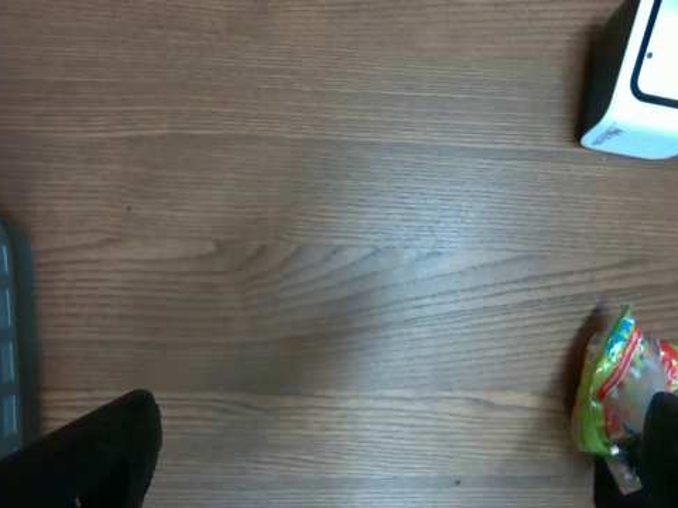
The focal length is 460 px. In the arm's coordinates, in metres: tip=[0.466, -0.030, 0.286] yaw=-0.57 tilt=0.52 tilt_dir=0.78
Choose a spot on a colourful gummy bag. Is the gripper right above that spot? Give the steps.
Colourful gummy bag: at (608, 415)
Spot straight below the gripper: (349, 312)
Error right in the image ≈ 0.197 m
Error up in the image ≈ -0.074 m
Image right, in the arm's axes = (cos(yaw), sin(yaw)) = (cos(-0.57), sin(-0.57)) = (0.842, -0.540)
Image up, in the arm's axes = (-sin(yaw), cos(yaw)) = (0.540, 0.842)
Move = error right · image right + error up · image up = 0.197 · (0.842, -0.540) + (-0.074) · (0.540, 0.842) = (0.126, -0.169) m
Target = tip + move = (0.466, -0.030) + (0.126, -0.169) = (0.592, -0.199) m
Distance to move = √(0.126² + (-0.169)²) = 0.211 m
Lined up (within 0.02 m)? 0.211 ≥ 0.02, so no
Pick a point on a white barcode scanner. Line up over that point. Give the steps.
White barcode scanner: at (667, 50)
Spot straight below the gripper: (349, 312)
Error right in the image ≈ 0.229 m
Error up in the image ≈ 0.202 m
Image right, in the arm's axes = (cos(yaw), sin(yaw)) = (cos(-0.57), sin(-0.57)) = (0.842, -0.540)
Image up, in the arm's axes = (-sin(yaw), cos(yaw)) = (0.540, 0.842)
Move = error right · image right + error up · image up = 0.229 · (0.842, -0.540) + 0.202 · (0.540, 0.842) = (0.302, 0.046) m
Target = tip + move = (0.466, -0.030) + (0.302, 0.046) = (0.768, 0.016) m
Distance to move = √(0.302² + 0.046²) = 0.305 m
Lined up before the move (within 0.02 m)? 0.305 ≥ 0.02, so no
